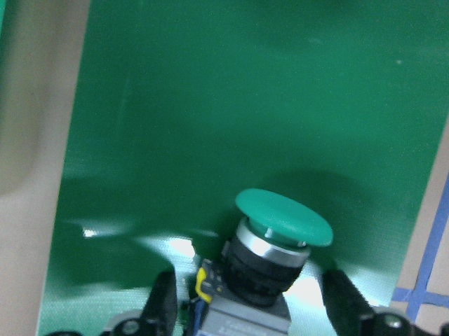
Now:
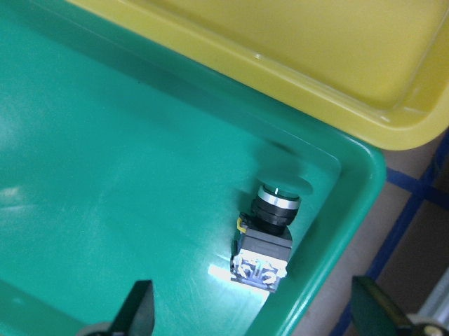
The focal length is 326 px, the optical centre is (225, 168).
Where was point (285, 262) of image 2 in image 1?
out of view
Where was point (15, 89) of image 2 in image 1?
out of view
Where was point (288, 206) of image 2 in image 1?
moved
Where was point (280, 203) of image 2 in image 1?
moved
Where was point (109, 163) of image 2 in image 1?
out of view
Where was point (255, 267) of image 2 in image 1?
out of view
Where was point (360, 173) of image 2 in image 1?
out of view
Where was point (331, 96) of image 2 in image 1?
out of view
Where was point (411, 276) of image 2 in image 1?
out of view
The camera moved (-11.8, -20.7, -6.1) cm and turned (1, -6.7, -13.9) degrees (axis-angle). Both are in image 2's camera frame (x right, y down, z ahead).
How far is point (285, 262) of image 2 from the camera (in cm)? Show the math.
In image 1: out of view, so can't triangulate
Depth by eye ≈ 21.7 cm
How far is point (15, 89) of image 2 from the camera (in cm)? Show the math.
In image 1: out of view, so can't triangulate
Depth by eye ≈ 23.6 cm
